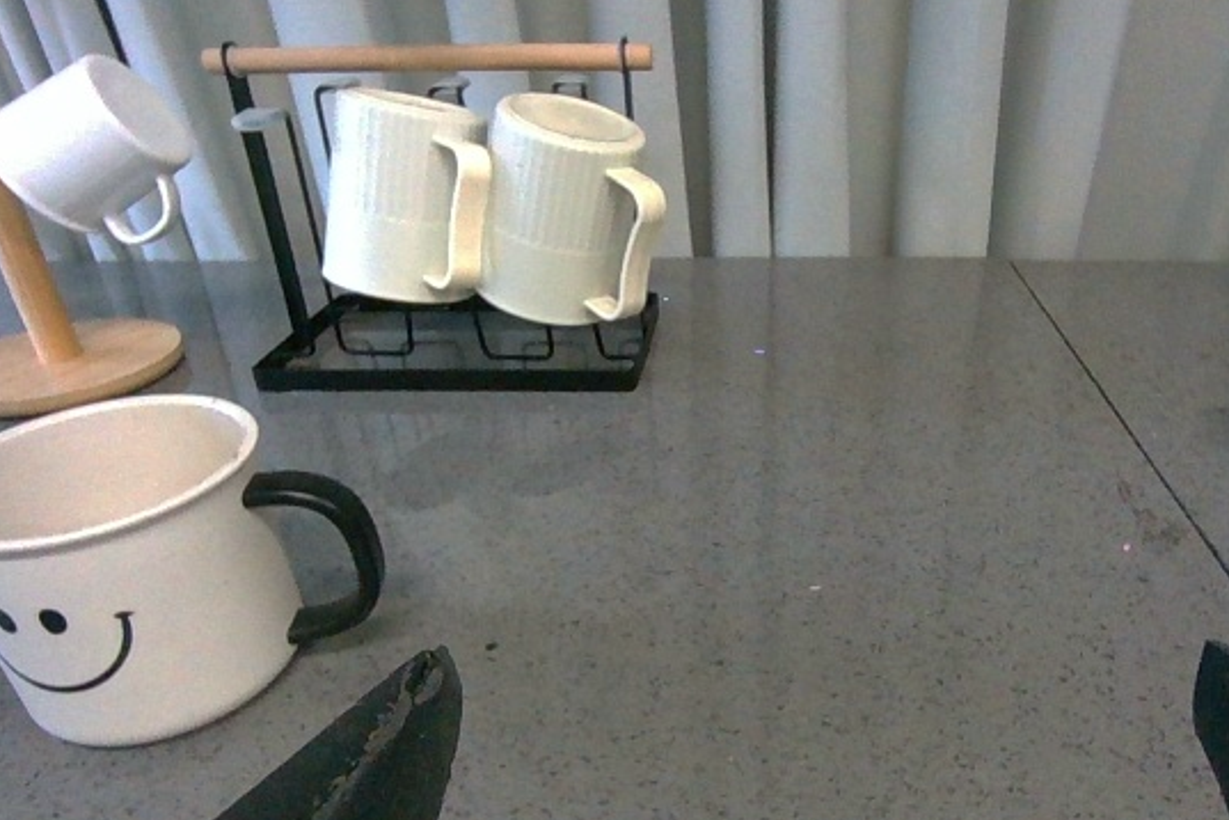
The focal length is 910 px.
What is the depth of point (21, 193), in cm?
46.2
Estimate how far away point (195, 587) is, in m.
0.273
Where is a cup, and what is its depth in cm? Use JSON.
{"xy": [147, 610], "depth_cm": 26.5}
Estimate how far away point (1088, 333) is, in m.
0.576
